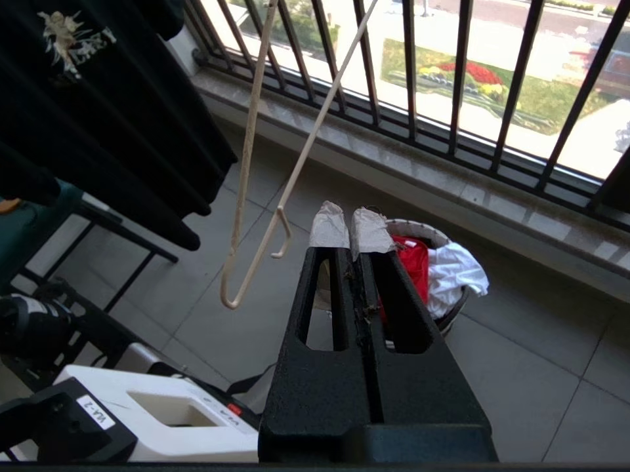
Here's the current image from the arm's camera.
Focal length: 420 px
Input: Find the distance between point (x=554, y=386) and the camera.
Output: 1.23 m.
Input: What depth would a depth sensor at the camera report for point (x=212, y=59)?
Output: 1.69 m.
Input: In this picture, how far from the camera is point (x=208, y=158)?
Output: 1.06 m.
